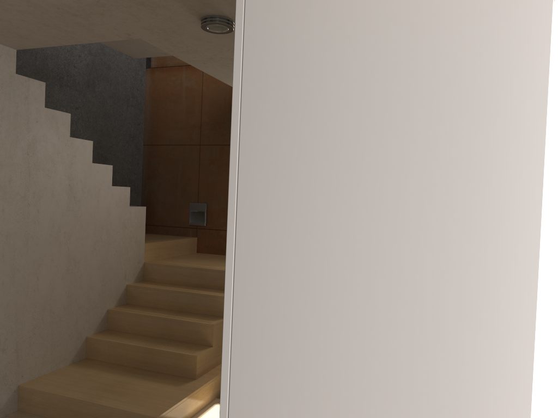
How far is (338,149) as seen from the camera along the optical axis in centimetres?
95

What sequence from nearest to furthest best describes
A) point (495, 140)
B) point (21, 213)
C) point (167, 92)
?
point (495, 140) < point (21, 213) < point (167, 92)

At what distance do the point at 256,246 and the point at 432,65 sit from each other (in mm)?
494

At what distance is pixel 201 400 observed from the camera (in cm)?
353

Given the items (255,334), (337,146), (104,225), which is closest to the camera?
(337,146)

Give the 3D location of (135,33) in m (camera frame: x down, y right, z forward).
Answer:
(-1.03, -0.83, 2.82)

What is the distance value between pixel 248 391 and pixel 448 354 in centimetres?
42

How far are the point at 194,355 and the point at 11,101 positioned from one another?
220 cm

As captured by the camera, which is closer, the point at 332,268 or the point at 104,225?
the point at 332,268

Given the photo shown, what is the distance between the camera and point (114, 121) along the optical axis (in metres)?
5.39

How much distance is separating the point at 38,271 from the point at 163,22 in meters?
2.06

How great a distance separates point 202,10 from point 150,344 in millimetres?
2623

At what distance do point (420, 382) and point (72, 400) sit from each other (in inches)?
118

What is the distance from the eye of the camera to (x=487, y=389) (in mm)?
861

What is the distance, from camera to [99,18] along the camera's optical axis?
2.61 meters

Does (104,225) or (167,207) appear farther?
(167,207)

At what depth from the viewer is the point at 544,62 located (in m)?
0.83

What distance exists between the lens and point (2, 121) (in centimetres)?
319

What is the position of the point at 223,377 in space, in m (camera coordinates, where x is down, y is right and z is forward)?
(0.36, -0.12, 1.05)

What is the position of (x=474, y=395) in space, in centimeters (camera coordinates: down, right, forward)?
(34, 35, 87)

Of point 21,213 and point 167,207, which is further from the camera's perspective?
point 167,207

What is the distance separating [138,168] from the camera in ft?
19.1

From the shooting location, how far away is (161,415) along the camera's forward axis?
3046 mm
